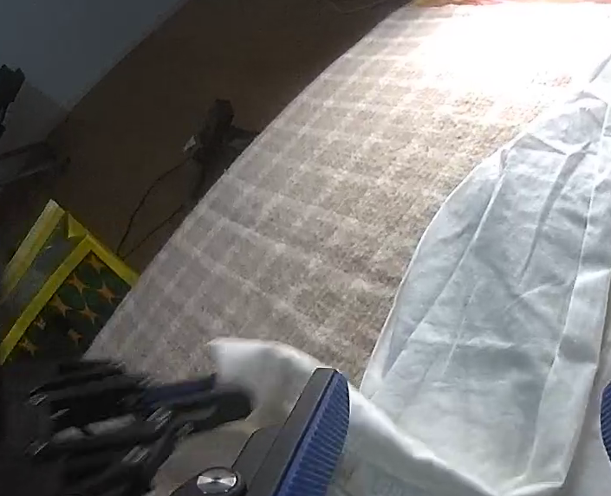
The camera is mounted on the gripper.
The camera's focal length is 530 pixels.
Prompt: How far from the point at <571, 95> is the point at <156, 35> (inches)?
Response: 99 in

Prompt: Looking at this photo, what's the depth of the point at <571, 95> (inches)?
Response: 13 in

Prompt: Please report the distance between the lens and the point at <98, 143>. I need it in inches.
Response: 74 in

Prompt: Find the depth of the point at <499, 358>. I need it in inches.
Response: 10 in

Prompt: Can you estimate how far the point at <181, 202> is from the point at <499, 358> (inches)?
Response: 42 in

